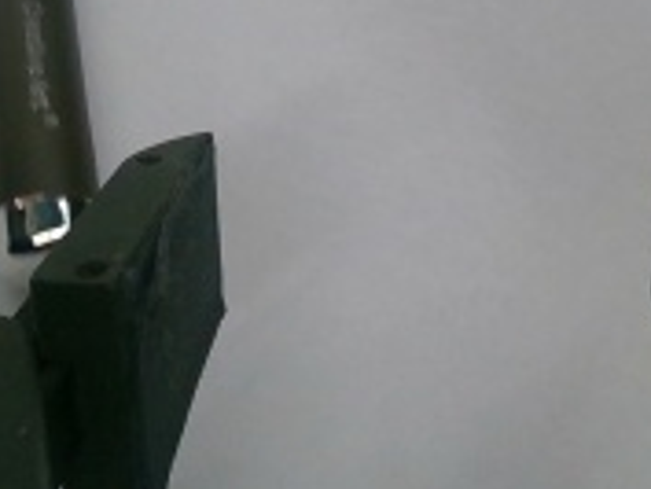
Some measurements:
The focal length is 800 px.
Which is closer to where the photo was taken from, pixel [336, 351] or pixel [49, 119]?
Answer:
Pixel [49, 119]
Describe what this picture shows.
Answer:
A dark gripper finger with small holes in its top and a dark cylindrical object with a shiny end are at the left, against a plain light grey surface.
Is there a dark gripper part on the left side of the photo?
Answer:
Yes, there is.
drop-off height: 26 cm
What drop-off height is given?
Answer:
The drop-off height given is 26 cm.
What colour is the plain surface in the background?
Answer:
Light grey.
